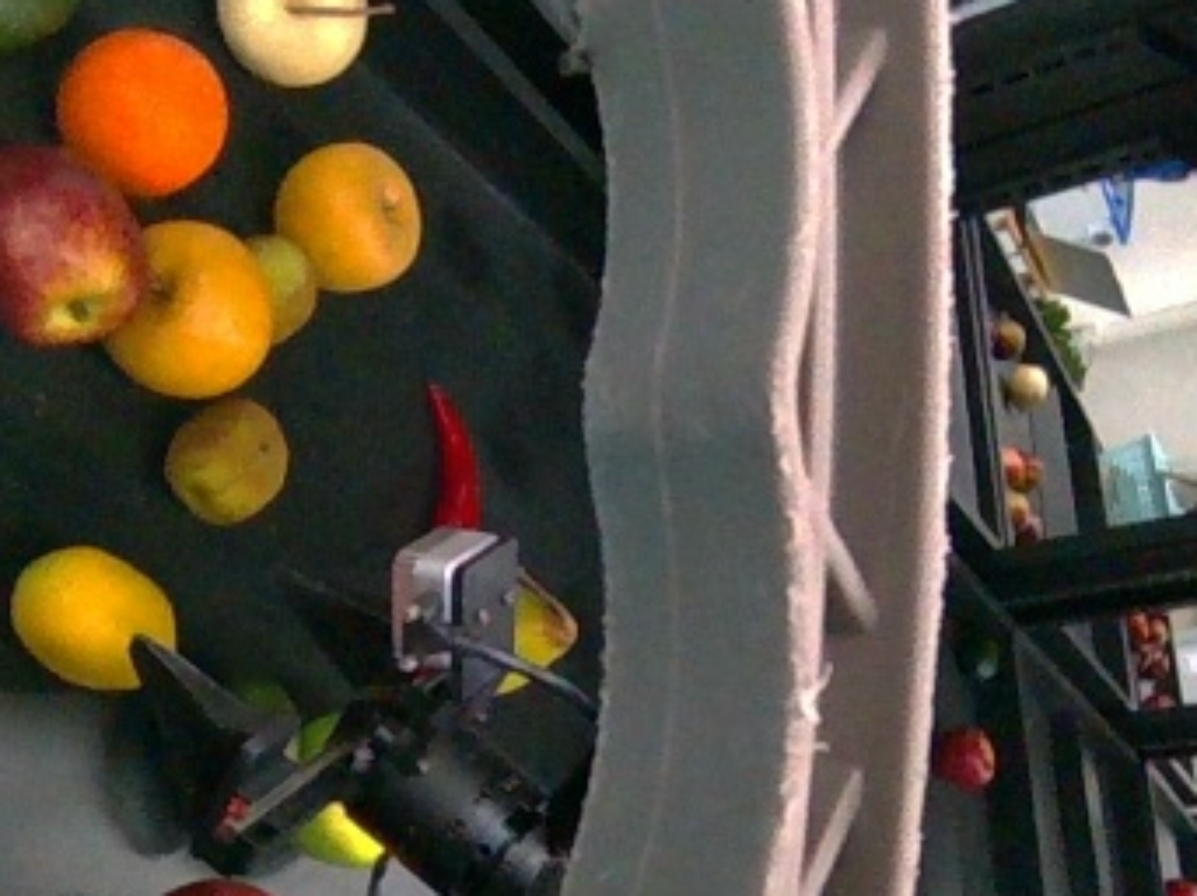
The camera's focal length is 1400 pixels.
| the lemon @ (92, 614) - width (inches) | 2.4 |
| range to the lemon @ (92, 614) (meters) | 0.579 |
